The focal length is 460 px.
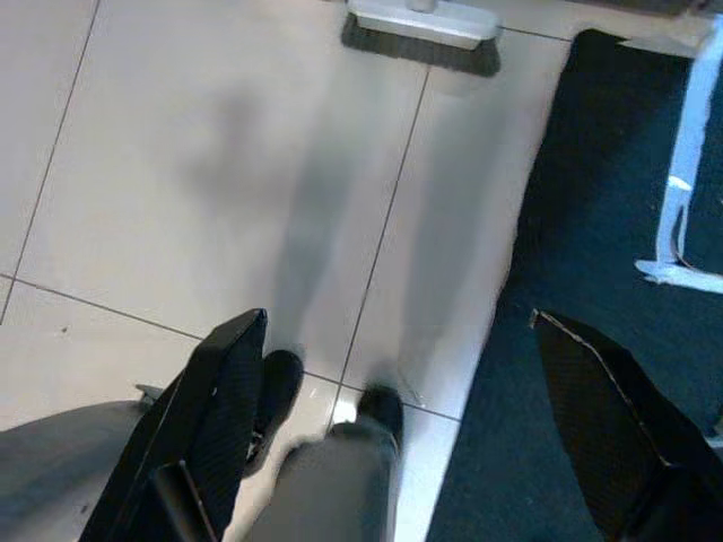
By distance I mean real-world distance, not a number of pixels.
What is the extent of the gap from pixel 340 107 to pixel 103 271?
0.398m

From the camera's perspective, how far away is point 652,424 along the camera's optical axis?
0.072 meters

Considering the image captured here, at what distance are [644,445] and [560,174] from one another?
562 mm

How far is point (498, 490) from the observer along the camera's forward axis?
56.8 cm

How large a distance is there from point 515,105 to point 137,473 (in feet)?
2.013

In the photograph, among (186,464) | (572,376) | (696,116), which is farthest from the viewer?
(696,116)

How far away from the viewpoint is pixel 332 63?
0.609 m

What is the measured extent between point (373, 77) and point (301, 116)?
0.357ft

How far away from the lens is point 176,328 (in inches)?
25.02

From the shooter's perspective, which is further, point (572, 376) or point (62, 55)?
point (62, 55)

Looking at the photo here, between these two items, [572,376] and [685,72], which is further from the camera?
[685,72]

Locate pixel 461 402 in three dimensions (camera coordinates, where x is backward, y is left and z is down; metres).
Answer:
(-0.582, -0.129, 0.178)

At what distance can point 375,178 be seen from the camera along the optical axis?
605 mm

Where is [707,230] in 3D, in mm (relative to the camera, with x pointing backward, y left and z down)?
(-547, -417, -38)

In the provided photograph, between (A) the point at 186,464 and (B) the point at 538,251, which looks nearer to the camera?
(A) the point at 186,464

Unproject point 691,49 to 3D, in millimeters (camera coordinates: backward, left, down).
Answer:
(-558, -404, -260)

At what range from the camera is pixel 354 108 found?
0.607 m

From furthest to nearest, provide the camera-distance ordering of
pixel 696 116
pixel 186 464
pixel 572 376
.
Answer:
pixel 696 116 → pixel 572 376 → pixel 186 464

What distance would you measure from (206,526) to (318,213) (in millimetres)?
549

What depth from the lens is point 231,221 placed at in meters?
0.621

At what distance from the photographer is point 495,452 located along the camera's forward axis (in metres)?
0.572

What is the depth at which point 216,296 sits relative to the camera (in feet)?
2.054

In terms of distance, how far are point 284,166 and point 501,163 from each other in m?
0.284
